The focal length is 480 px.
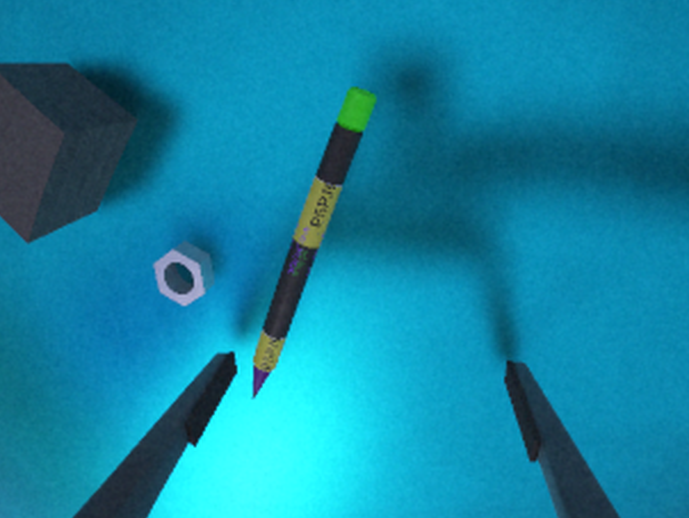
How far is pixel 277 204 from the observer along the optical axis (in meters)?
0.136

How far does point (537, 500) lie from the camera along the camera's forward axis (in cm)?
16.7

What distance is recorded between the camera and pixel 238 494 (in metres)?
0.184

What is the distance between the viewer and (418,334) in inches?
5.68

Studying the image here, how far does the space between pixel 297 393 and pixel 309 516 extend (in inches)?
2.69

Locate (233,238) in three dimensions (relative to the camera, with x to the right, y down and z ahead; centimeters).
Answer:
(-3.3, -0.6, 14.1)

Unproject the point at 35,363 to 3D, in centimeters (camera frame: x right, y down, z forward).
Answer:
(-13.6, 5.0, 17.8)

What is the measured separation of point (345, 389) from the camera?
0.155 metres

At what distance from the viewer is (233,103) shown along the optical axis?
0.127 meters

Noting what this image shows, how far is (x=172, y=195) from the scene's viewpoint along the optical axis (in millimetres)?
139

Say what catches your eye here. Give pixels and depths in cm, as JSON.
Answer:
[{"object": "pen", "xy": [311, 231], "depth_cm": 12.8}, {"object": "cube", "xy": [42, 144], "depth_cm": 10.2}, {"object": "nut", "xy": [181, 286], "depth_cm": 14.6}]

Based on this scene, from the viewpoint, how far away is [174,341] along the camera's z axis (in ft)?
0.521

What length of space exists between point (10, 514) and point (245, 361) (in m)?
0.262
